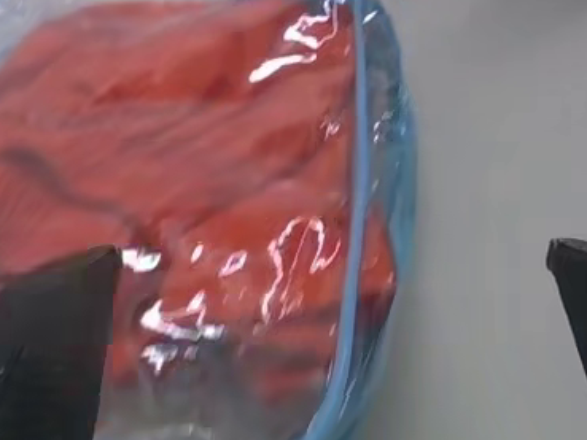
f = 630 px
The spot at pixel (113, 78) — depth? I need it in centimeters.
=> About 21 centimeters
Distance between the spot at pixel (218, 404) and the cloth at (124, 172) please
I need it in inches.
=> About 3 inches
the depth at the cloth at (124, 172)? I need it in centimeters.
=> About 18 centimeters
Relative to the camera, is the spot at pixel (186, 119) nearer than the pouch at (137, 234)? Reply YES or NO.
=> NO
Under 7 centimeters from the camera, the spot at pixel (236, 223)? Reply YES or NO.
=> NO
